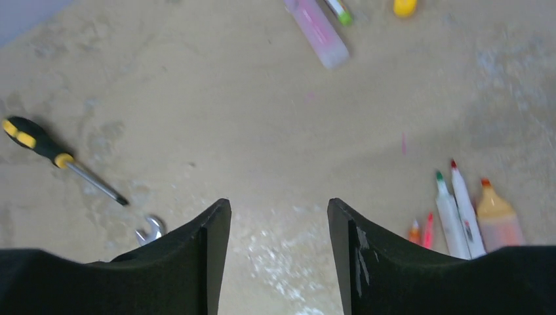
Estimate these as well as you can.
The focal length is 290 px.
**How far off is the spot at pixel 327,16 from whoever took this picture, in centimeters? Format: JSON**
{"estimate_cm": 25.4}

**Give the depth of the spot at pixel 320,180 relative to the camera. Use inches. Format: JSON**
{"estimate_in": 9.7}

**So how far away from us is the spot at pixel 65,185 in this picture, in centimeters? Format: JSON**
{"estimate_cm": 34.2}

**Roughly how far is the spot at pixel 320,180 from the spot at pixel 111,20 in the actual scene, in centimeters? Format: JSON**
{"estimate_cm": 31.3}

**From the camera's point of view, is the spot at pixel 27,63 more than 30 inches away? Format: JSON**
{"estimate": false}

